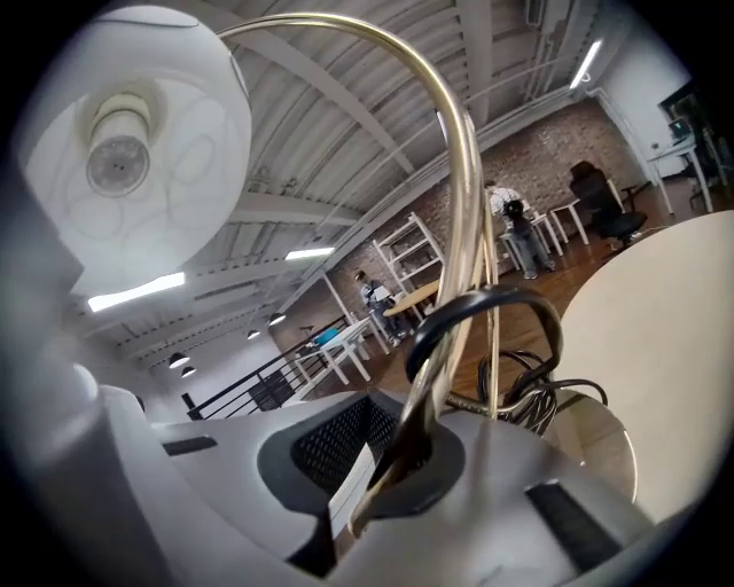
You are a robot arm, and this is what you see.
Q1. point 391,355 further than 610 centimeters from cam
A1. nope

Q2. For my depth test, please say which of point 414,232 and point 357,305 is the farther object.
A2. point 357,305

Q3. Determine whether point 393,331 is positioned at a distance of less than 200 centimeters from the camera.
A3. nope

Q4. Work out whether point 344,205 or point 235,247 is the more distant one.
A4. point 344,205

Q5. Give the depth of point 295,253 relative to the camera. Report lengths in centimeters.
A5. 298 centimeters

